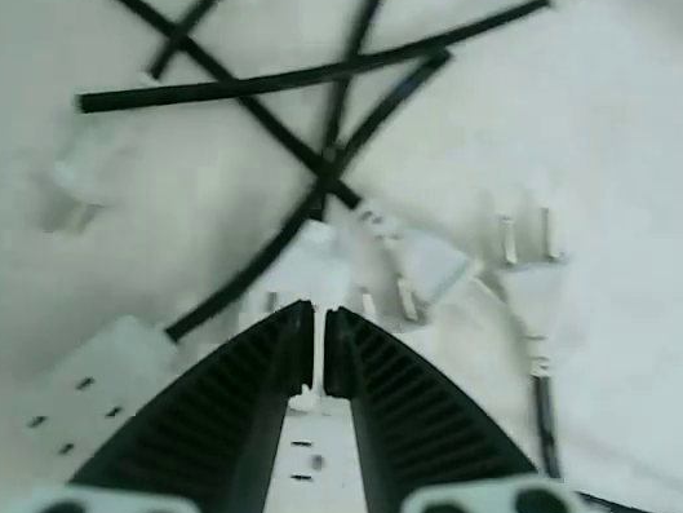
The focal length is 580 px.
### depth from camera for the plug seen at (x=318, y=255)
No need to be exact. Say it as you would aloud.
Seven inches.

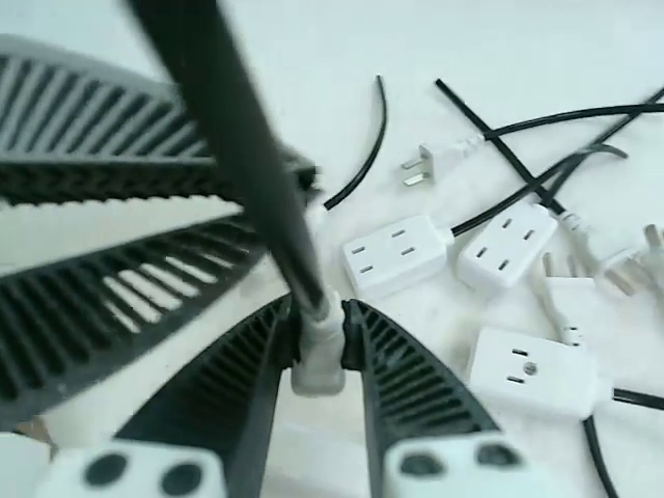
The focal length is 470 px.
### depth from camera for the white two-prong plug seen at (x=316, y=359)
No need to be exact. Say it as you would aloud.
Five inches.

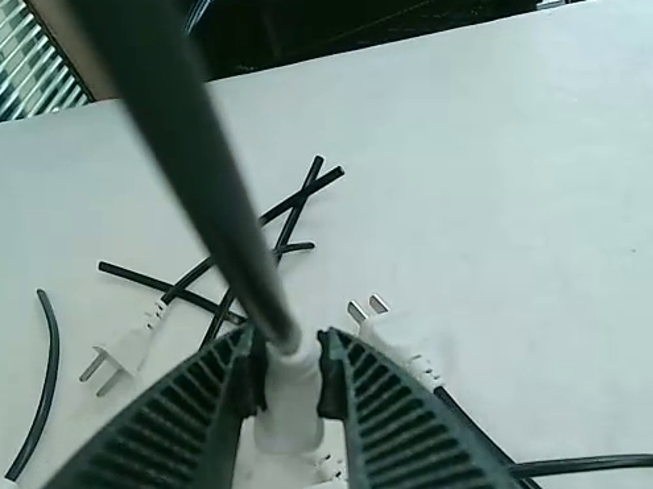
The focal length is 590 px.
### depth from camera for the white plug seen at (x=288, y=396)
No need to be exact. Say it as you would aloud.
Five inches.

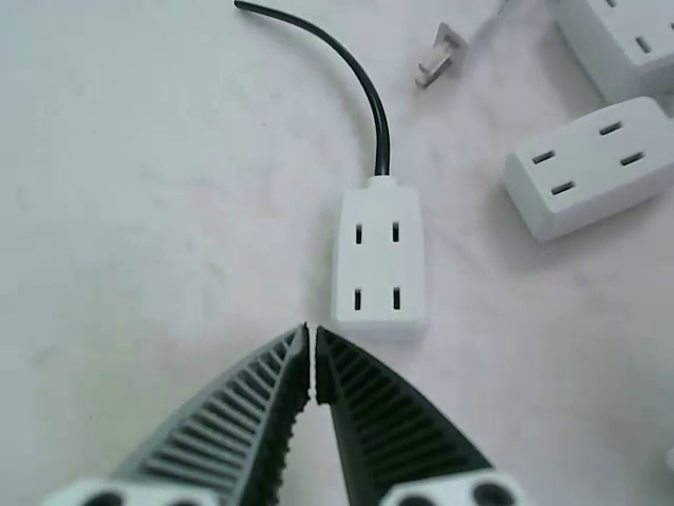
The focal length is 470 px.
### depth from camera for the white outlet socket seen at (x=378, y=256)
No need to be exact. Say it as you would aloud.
Six inches.

